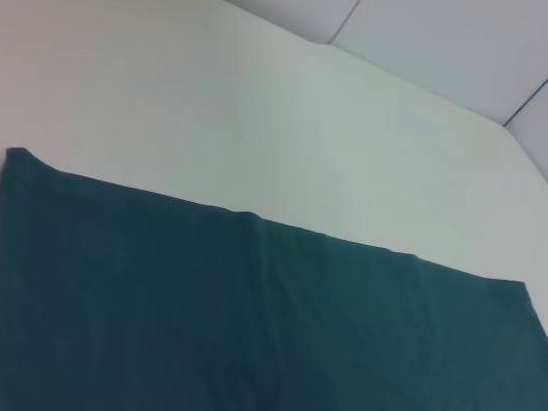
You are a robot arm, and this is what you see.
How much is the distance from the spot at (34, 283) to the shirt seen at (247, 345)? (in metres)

0.139 metres

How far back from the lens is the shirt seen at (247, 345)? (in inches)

15.9 inches

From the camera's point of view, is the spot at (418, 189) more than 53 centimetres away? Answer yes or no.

Yes

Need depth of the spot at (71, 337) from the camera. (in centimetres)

33.5 centimetres

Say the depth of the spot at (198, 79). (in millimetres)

620 millimetres

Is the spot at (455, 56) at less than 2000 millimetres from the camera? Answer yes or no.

Yes

